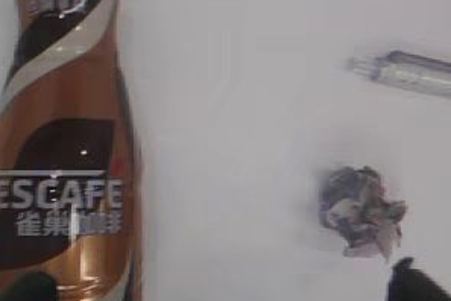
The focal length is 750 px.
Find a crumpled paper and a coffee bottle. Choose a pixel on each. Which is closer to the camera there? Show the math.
Crumpled paper: pixel (360, 212), depth ≈ 30.5 cm
Coffee bottle: pixel (64, 215), depth ≈ 24.8 cm
Depths: 24.8 < 30.5
Closer to the camera: coffee bottle
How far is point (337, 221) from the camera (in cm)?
30.6
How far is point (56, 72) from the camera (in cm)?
26.0
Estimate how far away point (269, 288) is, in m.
0.319
